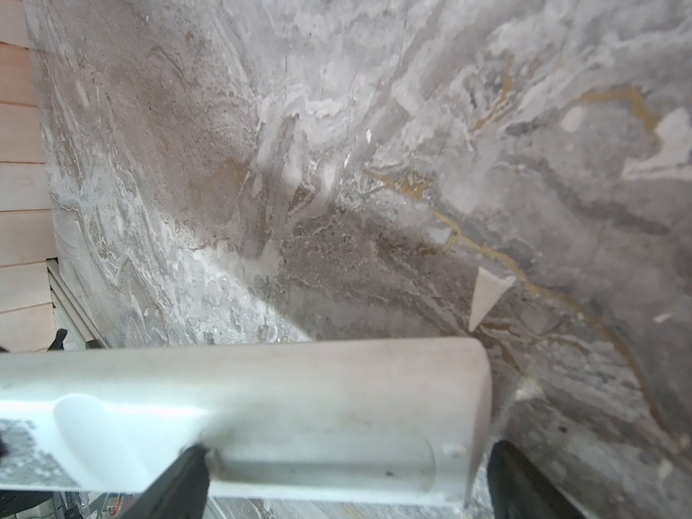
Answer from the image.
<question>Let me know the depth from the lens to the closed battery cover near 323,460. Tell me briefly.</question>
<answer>Looks like 8.3 centimetres.</answer>
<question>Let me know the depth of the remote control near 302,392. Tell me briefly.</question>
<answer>Looks like 8.3 centimetres.</answer>
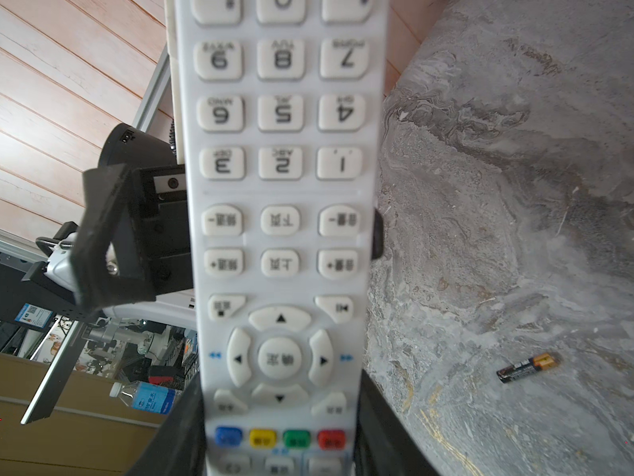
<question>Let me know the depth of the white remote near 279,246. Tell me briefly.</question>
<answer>Looks like 7.0 centimetres.</answer>
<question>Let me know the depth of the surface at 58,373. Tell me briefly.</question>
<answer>Looks like 65.0 centimetres.</answer>
